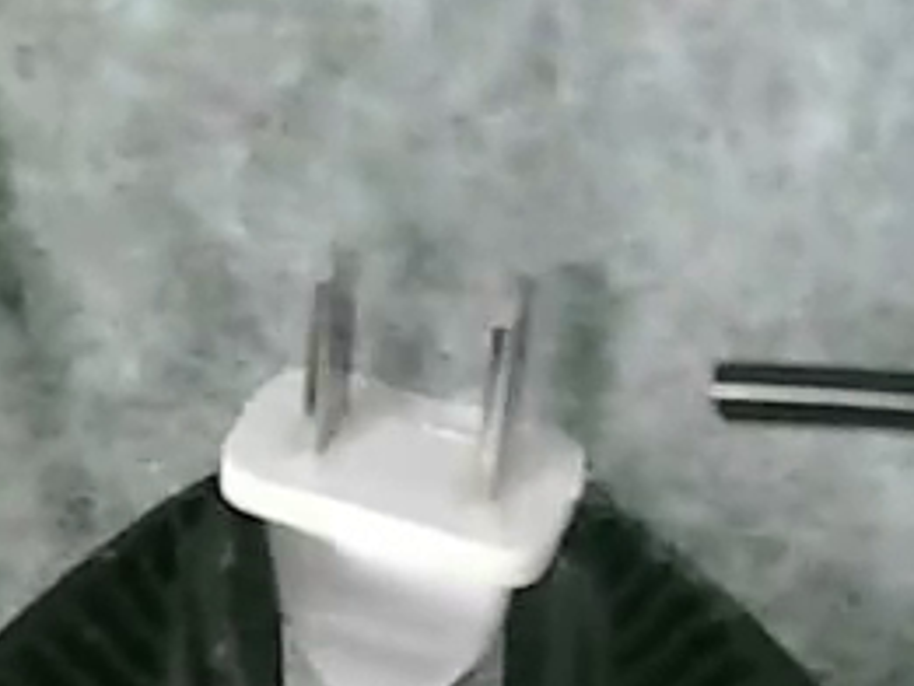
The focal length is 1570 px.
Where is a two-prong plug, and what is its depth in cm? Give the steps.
Position in the image: (393, 481)
Edge pixels: (225, 446), (508, 600)
Span in pixels = sqrt((508 - 225)^2 + (600 - 446)^2) = 322 px
Physical span ≈ 2.3 cm
Distance = focal length * physical span / span in pixels = 1570 * 2.3 / 322 = 11.2 cm
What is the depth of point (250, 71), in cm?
10.6
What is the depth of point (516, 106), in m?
0.103
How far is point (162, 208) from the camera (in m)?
0.112
